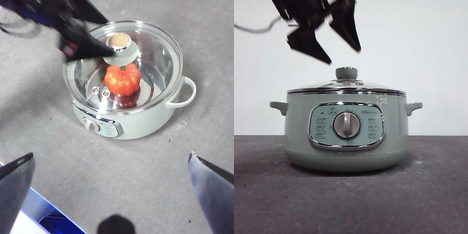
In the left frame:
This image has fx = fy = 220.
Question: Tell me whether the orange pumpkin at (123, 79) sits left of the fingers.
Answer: no

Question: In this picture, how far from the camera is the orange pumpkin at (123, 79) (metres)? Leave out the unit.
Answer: 0.470

